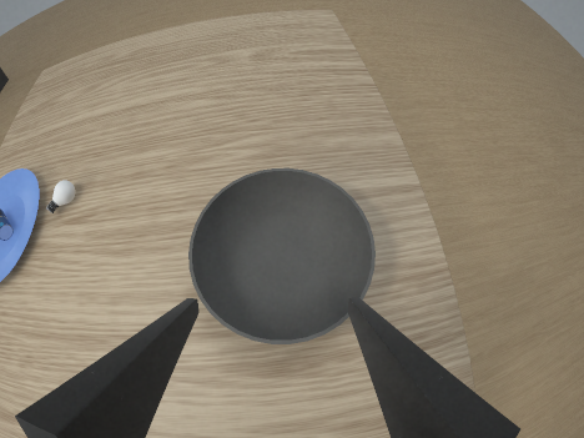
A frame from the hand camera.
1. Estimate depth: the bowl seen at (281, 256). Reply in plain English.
Estimated at 27.7 cm.
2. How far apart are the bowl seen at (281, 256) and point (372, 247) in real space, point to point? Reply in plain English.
It's about 8.9 cm.
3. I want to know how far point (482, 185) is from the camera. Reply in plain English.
113.0 cm or so.
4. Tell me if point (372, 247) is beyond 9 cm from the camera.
yes
